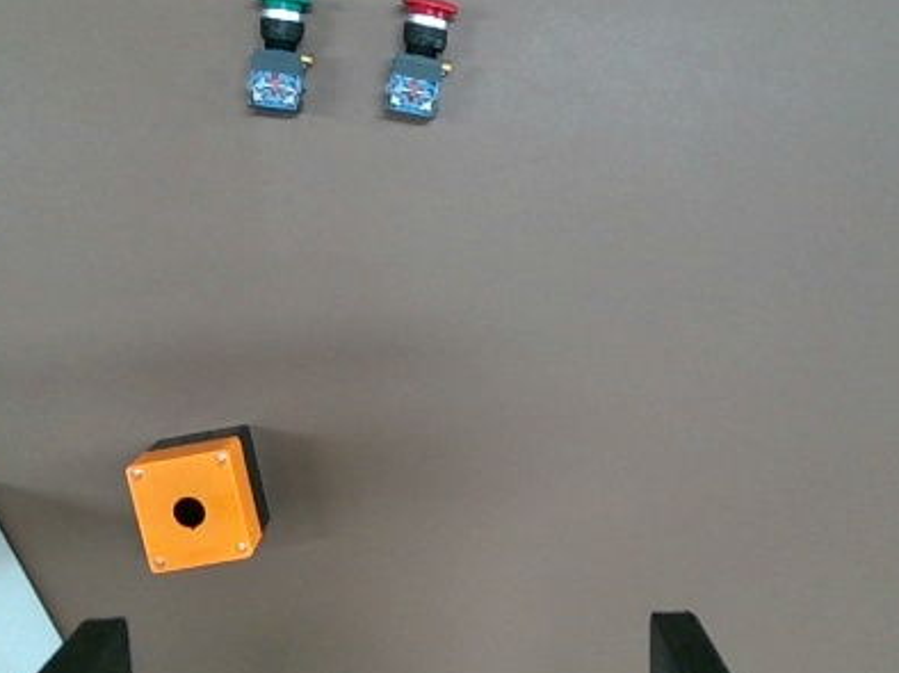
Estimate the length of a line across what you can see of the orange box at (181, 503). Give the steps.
True span ≈ 8.3 cm
Endpoints: (137, 512), (260, 487)
Span in the image = sqrt((260 - 137)^2 + (512 - 487)^2) = 126 px
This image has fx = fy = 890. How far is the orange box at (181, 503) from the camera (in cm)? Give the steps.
Depth = focal length * true span / span in the image = 890 * 8.3 / 126 = 58.6 cm
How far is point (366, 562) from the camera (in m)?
0.669
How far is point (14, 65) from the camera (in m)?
0.619
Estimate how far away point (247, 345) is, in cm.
64.6
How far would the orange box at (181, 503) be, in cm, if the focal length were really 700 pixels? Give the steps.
Depth = focal length * true span / span in the image = 700 * 8.3 / 126 = 46.1 cm
